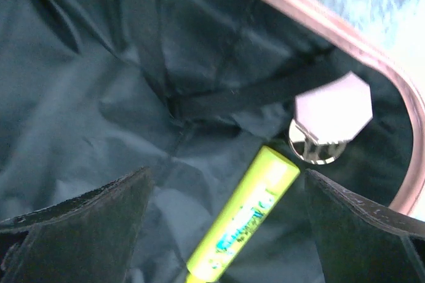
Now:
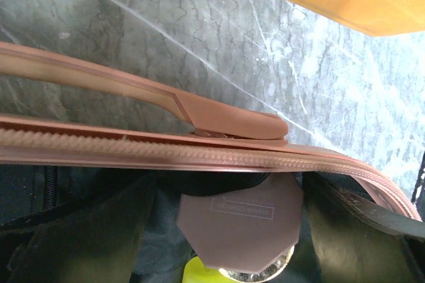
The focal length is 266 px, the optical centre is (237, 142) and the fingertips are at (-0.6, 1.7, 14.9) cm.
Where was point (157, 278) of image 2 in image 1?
[246, 136]
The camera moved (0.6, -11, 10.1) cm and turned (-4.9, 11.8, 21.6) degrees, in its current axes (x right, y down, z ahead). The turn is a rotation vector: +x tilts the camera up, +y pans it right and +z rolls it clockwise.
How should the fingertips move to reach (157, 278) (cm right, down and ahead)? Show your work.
In image 1: (246, 136)
Lens distortion: small
Corrected for the turn = (246, 136) rotated by (4.9, -11.8, -21.6) degrees = (185, 121)
Shift in y = 121 - 278 = -157 px
Pixels from centre = 121 - 142 = -21 px
Depth = (focal length × move down - pixels from centre × move ahead) / shift = (266 × (-11) - (-21) × 10.1) / (-157) = (-2926 - (-212.1)) / (-157) = -2713.9 / (-157) = 17.3 cm
Right of the camera = (x - centre x) × depth / focal length = (157 - 237) × 17.3 / 266 = -5.2 cm
Down from the camera = (y - centre y) × depth / focal length = (278 - 142) × 17.3 / 266 = 8.8 cm
Offset = (right, down, depth) - fingertips = (-5.2, 8.8, 17.3) - (-0.6, 1.7, 14.9) = (-4.6, 7.1, 2.4) cm
Between the fingers? no
